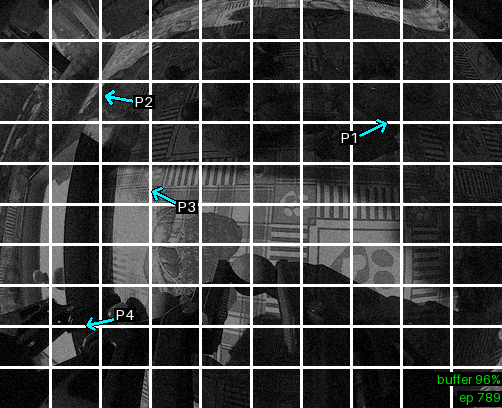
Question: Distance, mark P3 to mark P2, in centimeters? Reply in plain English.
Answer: The distance separating mark P3 and mark P2 is roughly 24.9 cm.

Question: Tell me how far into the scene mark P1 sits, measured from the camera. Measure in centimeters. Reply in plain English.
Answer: In this image, the depth of mark P1 is roughly 13.8 cm.

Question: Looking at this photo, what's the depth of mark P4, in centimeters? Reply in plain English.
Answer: The distance between the camera and mark P4 comes out to 11.7 cm.

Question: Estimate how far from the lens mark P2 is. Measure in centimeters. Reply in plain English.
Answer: Measured from the camera, mark P2 is 26.9 cm away.

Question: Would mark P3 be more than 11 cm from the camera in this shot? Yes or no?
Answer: Yes

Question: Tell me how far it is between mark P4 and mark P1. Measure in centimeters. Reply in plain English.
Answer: The estimated distance from mark P1 to mark P4 is 29.2 cm.

